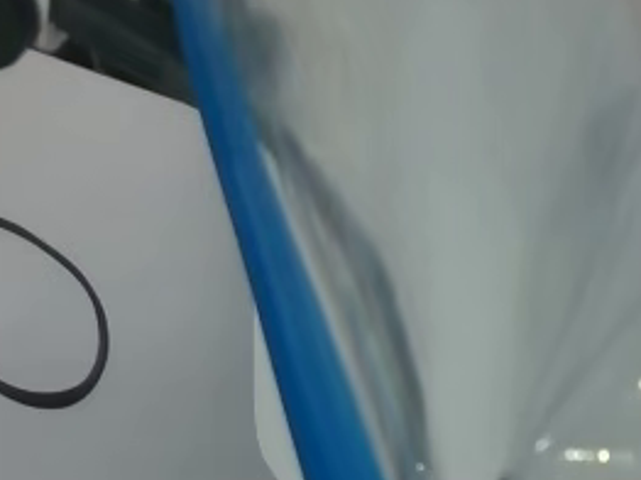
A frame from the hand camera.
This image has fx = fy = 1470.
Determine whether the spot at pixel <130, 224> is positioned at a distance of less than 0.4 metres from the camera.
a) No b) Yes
a
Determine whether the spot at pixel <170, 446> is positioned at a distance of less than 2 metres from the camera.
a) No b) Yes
b
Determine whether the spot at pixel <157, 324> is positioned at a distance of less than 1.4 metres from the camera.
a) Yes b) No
a
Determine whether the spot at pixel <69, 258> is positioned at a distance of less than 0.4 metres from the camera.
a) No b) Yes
a
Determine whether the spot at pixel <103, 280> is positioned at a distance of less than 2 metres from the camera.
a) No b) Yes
b
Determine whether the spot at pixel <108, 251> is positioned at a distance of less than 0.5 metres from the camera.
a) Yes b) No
b
